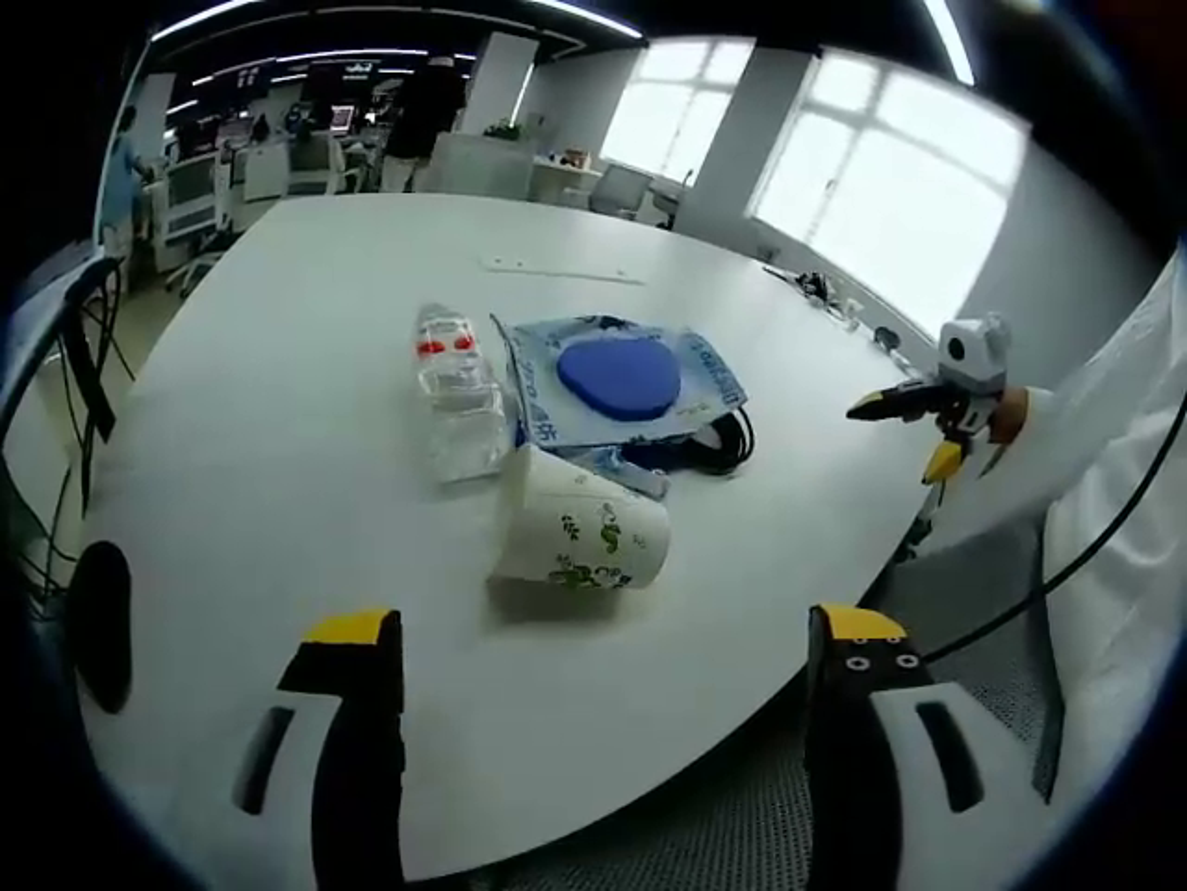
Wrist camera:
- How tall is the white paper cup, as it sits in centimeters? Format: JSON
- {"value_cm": 6}
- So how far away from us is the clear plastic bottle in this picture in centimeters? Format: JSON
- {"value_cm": 23}
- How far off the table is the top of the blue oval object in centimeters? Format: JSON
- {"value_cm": 5}
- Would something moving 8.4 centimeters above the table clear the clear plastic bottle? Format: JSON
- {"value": true}
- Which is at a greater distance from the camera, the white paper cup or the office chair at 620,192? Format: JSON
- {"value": "office chair"}
